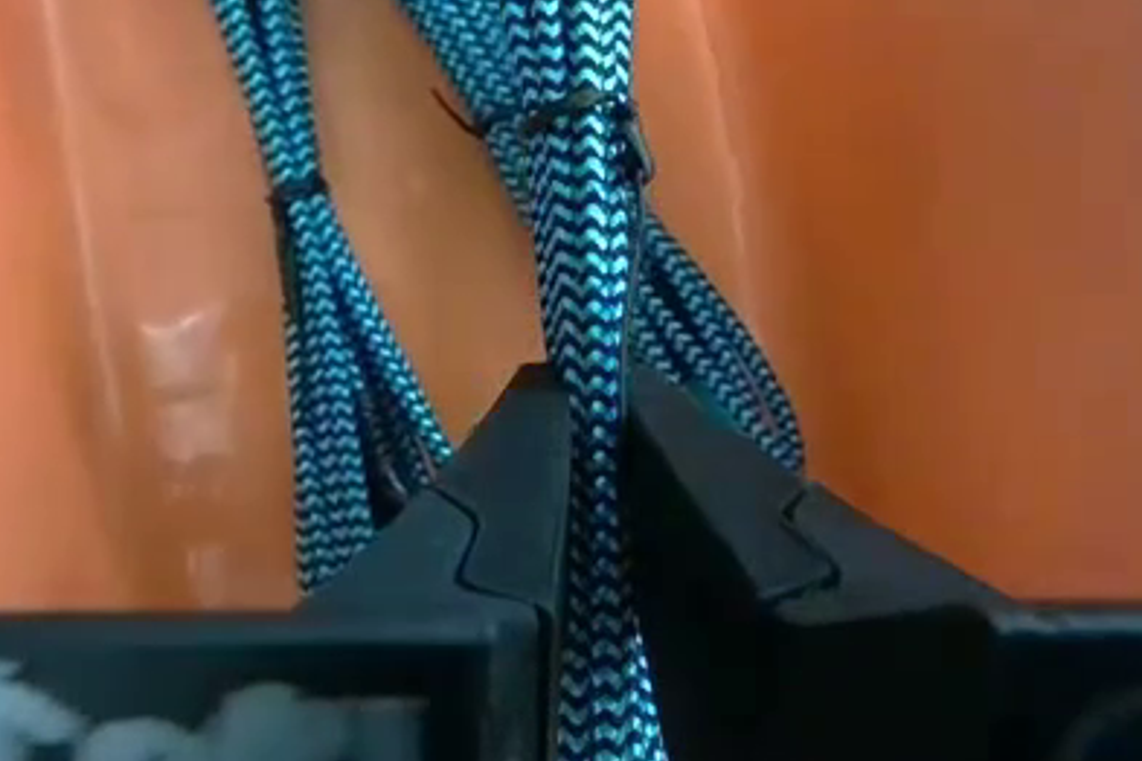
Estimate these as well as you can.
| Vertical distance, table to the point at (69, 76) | 0 cm |
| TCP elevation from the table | 5 cm |
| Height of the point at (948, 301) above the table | 3 cm |
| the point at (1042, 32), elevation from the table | 5 cm |
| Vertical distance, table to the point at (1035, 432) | 4 cm |
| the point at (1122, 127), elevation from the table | 6 cm |
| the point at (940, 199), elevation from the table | 3 cm |
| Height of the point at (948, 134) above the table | 4 cm |
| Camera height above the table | 15 cm |
